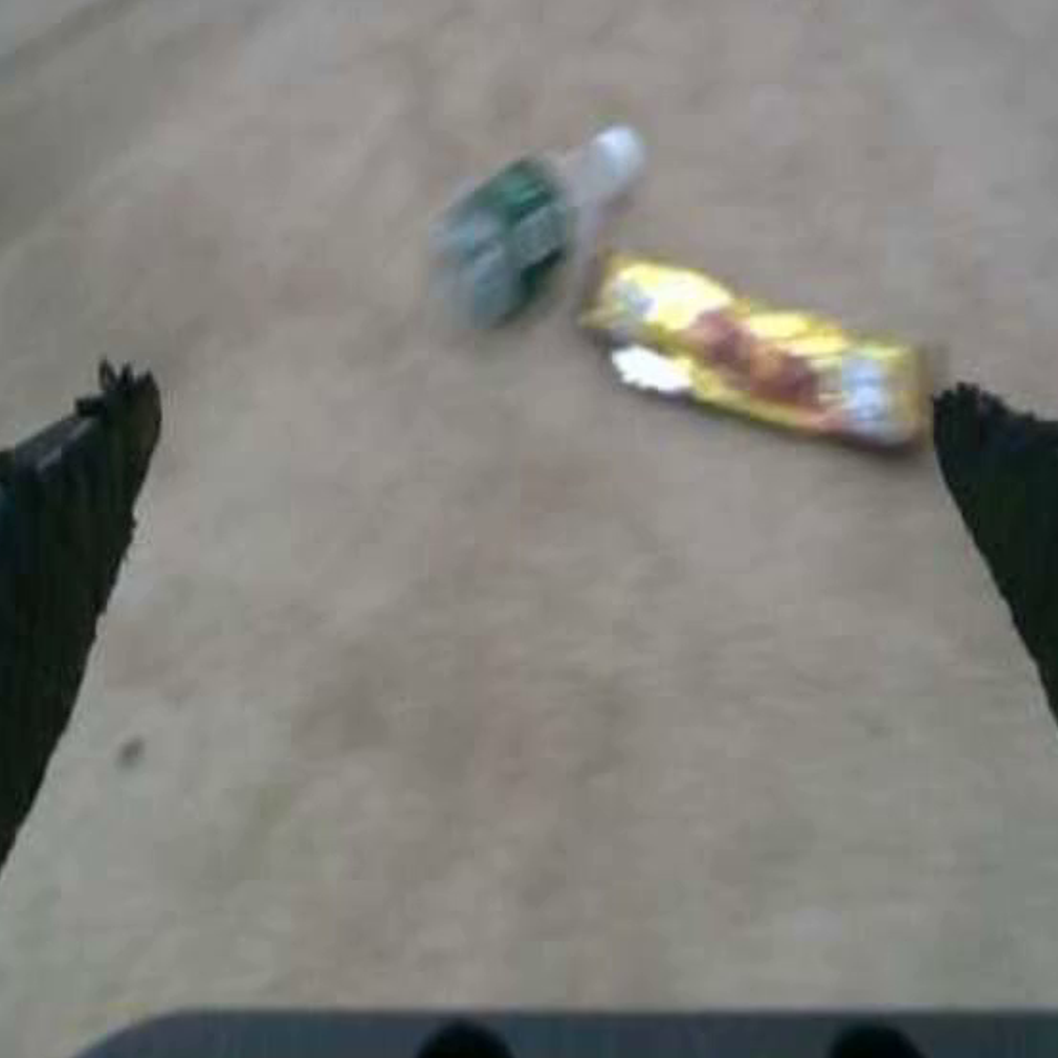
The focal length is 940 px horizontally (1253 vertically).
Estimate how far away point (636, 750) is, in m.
0.42
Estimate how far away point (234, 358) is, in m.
0.59
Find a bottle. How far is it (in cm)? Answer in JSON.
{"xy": [534, 217], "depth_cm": 57.0}
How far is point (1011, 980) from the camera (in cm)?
36.2
